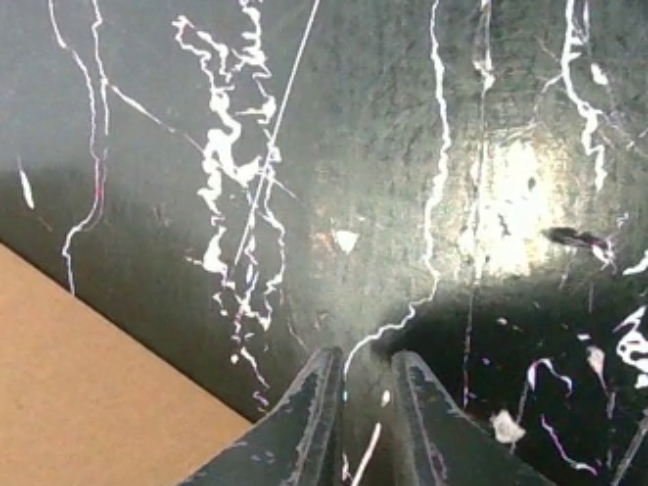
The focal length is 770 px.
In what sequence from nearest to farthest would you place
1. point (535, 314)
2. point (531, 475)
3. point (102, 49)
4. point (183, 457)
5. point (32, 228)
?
point (531, 475)
point (535, 314)
point (183, 457)
point (102, 49)
point (32, 228)

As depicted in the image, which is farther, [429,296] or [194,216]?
[194,216]

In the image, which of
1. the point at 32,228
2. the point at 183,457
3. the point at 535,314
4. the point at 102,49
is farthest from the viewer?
the point at 32,228

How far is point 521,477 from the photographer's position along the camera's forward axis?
3.29 inches

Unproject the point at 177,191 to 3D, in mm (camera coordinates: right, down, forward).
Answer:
(-34, -12, 182)

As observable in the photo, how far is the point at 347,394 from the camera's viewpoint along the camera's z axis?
0.538 feet

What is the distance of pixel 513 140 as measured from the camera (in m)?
0.134

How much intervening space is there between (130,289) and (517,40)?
0.378ft

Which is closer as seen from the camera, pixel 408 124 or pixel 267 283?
pixel 408 124

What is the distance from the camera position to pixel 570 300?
133 mm

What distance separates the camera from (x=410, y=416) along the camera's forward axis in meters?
0.107

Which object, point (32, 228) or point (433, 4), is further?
point (32, 228)

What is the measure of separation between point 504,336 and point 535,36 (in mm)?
54

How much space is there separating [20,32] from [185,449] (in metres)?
0.116

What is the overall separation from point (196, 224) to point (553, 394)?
0.089 metres

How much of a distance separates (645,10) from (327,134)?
64 millimetres

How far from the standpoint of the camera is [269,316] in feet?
0.566

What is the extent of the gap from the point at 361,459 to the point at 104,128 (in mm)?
100

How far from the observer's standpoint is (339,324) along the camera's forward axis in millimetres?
162

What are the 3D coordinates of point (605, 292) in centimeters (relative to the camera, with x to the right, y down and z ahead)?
(4.9, 0.9, 12.9)

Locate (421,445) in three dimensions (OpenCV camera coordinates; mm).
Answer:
(12, 25, 95)

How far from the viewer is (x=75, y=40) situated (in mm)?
192

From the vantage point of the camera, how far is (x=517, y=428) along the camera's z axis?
14.3 centimetres
